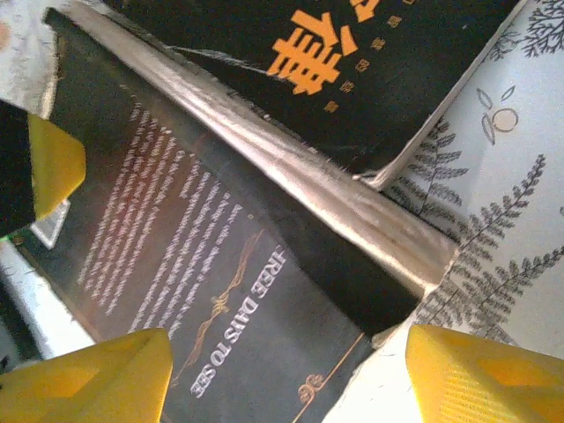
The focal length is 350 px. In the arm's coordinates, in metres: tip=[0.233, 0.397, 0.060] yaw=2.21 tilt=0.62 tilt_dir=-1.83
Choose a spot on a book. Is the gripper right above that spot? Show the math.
Book: at (357, 77)
Going straight down, the gripper lands at: (324, 313)
Error right in the image ≈ 0.015 m
Error up in the image ≈ 0.079 m
Image right, in the arm's axes = (cos(yaw), sin(yaw)) = (cos(2.21), sin(2.21)) = (-0.597, 0.803)
Image up, in the arm's axes = (-sin(yaw), cos(yaw)) = (-0.803, -0.597)
Move = error right × image right + error up × image up = 0.015 × (-0.597, 0.803) + 0.079 × (-0.803, -0.597) = (-0.072, -0.035) m
Goal = tip + move = (0.233, 0.397) + (-0.072, -0.035) = (0.161, 0.362) m
Distance to move = √((-0.072)² + (-0.035)²) = 0.080 m
Lined up (within 0.02 m)? 0.080 ≥ 0.02, so no
